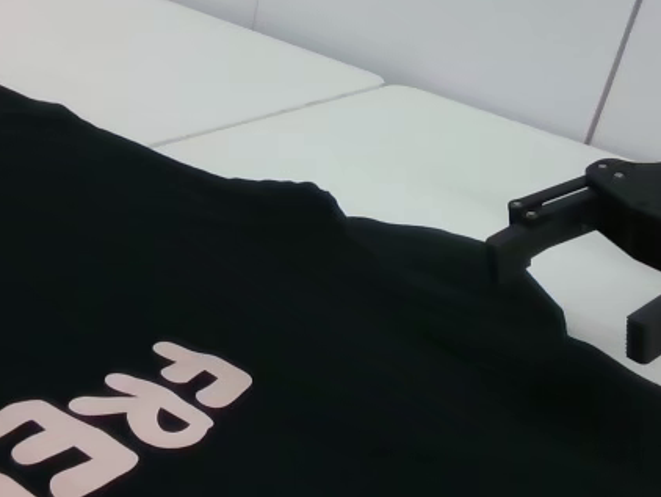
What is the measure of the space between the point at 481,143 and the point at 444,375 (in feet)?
1.363

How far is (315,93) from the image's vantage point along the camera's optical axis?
834 millimetres

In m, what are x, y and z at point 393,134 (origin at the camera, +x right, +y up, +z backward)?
(0.052, 0.094, -0.783)

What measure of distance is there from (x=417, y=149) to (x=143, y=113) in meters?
0.219

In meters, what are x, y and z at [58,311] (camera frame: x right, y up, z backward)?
(-0.118, -0.027, -0.410)

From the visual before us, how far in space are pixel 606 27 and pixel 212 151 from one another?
16.27 inches

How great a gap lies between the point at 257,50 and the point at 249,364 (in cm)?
56.6

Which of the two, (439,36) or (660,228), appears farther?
(439,36)

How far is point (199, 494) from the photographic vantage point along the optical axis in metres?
0.326

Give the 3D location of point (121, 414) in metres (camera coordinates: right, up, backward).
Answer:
(-0.078, -0.062, -0.355)

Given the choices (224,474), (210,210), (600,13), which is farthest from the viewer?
(600,13)

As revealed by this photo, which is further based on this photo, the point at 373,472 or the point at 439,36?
the point at 439,36

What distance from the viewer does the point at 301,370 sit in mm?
410

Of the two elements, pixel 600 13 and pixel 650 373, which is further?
pixel 600 13

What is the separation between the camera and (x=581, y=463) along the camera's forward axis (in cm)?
39.8

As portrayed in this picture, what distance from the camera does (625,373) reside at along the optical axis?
462 millimetres

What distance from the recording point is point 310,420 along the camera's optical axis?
0.380 metres

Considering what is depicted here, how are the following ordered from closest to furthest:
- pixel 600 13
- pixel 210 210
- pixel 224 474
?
pixel 224 474 < pixel 210 210 < pixel 600 13

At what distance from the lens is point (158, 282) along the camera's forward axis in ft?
1.478

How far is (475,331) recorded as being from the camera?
47.4 centimetres

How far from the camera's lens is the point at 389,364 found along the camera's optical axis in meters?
0.431

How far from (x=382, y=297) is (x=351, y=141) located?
0.271 meters

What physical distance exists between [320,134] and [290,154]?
0.069 meters
